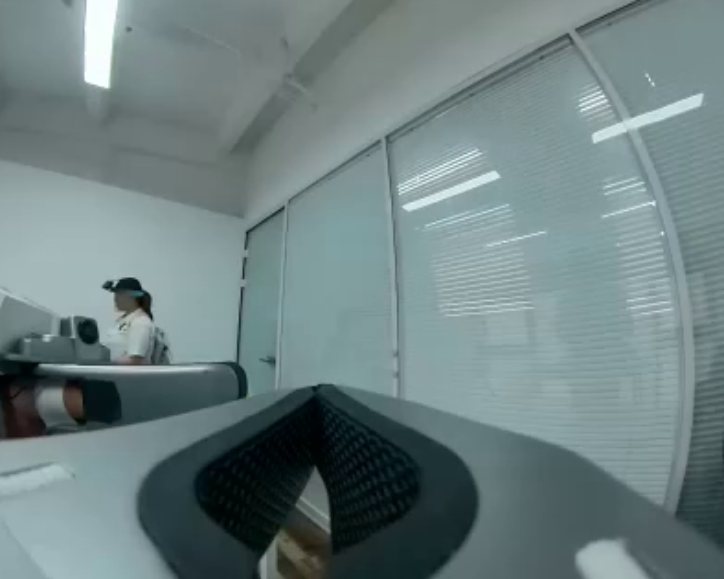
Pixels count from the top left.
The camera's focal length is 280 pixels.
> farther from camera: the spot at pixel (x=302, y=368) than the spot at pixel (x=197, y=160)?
No
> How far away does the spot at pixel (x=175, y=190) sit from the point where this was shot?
2.68 m from the camera.
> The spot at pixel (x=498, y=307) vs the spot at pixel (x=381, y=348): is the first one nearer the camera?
Yes
